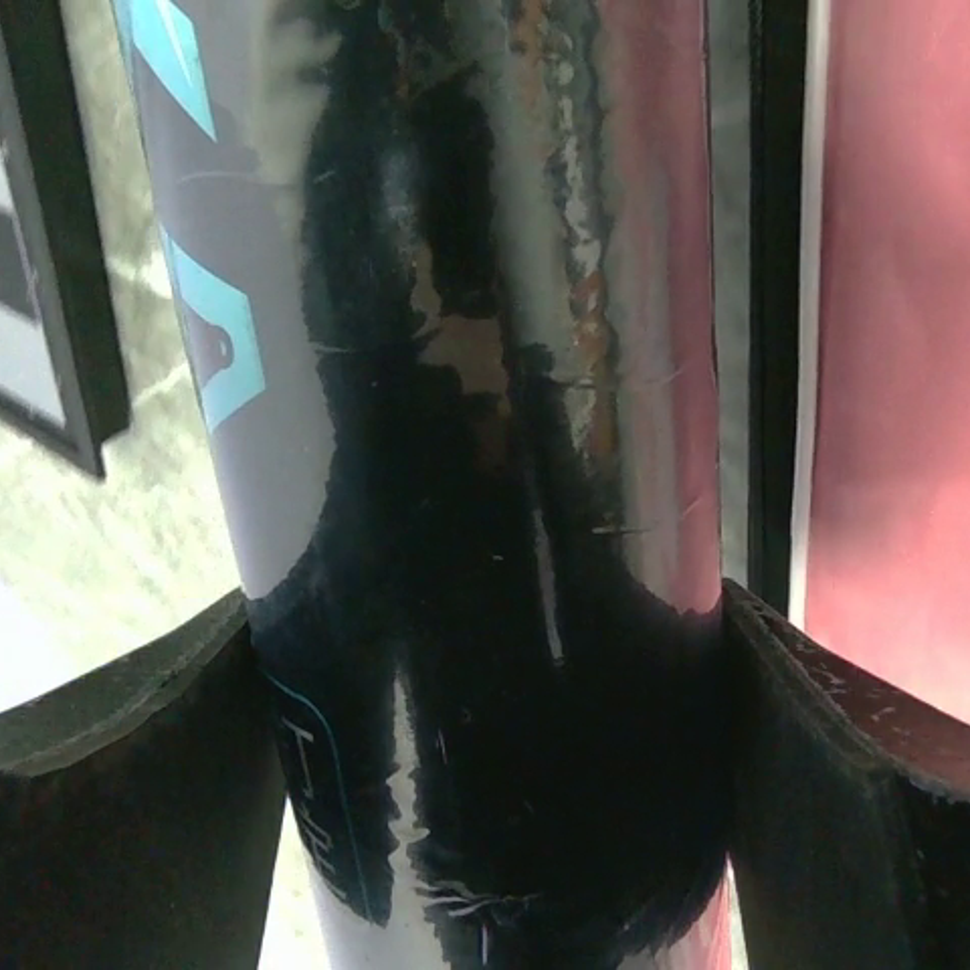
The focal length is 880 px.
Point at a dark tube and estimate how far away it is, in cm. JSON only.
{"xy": [431, 156], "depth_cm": 7.5}
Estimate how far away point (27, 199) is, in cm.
23.1
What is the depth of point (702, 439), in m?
0.100
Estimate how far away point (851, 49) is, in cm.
11.6
